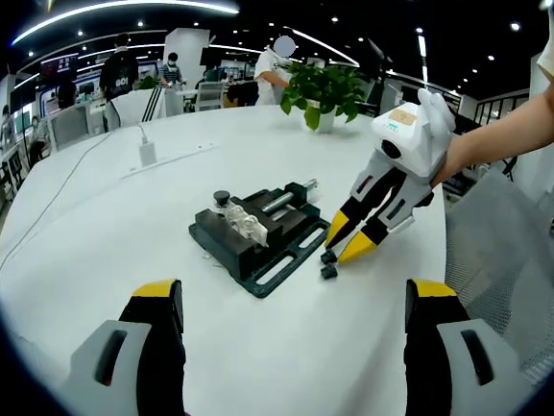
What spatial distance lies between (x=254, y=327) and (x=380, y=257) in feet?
0.586

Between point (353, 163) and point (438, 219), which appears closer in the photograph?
point (438, 219)

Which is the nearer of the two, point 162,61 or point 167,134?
point 167,134

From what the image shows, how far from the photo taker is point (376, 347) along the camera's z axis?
0.456ft

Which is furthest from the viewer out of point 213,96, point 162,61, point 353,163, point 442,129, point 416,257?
point 162,61

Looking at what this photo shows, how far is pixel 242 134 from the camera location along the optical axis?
2.104 ft

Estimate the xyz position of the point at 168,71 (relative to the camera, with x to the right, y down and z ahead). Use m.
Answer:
(-2.309, -2.744, 3.063)

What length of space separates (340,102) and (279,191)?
0.568m

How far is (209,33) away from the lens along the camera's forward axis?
3.932 m

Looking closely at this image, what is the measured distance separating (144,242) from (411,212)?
314 mm

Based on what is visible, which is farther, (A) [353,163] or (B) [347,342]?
(A) [353,163]

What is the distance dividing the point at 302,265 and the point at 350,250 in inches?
2.22

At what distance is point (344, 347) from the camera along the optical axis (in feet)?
0.469

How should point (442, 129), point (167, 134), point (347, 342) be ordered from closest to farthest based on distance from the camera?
1. point (442, 129)
2. point (347, 342)
3. point (167, 134)

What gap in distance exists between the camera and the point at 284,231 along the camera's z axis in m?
0.231

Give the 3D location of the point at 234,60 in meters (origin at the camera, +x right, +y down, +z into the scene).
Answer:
(-1.350, -4.374, 4.828)

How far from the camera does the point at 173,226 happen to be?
255 mm

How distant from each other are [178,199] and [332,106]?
2.102ft

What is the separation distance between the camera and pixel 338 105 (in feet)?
2.226

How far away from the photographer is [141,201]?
293mm

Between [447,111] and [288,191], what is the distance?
0.223 metres

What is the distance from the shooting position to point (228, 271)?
0.209 m

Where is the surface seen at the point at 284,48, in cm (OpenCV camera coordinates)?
(4.0, -131.3, 130.8)
